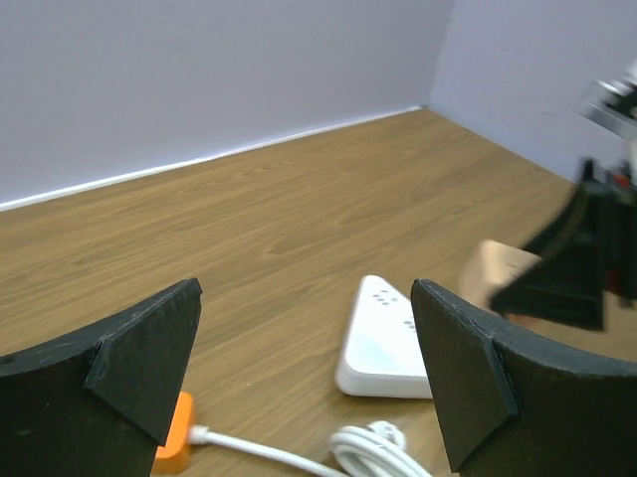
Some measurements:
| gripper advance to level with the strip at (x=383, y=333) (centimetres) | 8 |
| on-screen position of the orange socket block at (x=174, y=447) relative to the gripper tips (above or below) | below |
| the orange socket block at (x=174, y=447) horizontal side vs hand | left |
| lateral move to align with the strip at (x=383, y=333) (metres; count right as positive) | 0.06 |
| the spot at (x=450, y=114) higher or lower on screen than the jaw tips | higher |
